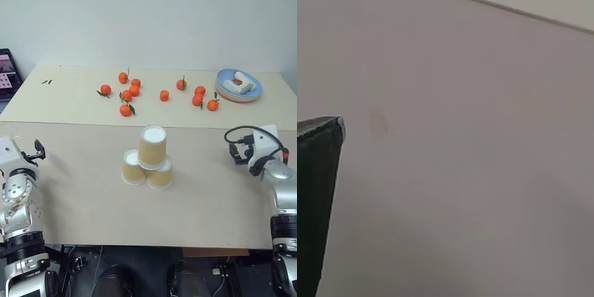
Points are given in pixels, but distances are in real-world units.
Query: Tell me how far it is between point (470,10) and point (507,18).
Result: Just about 1.8 centimeters.
Query: depth from camera for point (297,144)
Result: It's 7.7 centimeters away.
Query: Point (403,117) is how far from point (427,14)?
Result: 6.4 centimeters
Query: distance from camera to point (310,269)?
Result: It's roughly 8.0 centimeters from the lens.
